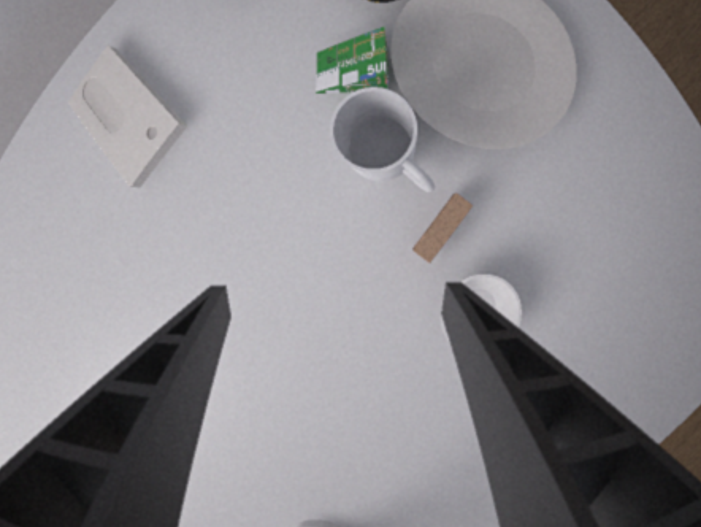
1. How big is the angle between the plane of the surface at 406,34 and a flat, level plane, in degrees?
approx. 25 degrees
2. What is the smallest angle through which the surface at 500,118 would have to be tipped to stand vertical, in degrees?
approx. 70 degrees
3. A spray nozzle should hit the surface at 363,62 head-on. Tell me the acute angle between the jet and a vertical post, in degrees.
approx. 37 degrees
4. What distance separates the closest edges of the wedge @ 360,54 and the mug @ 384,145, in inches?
approx. 1.1 in
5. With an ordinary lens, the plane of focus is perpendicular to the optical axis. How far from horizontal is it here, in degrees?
approx. 11 degrees
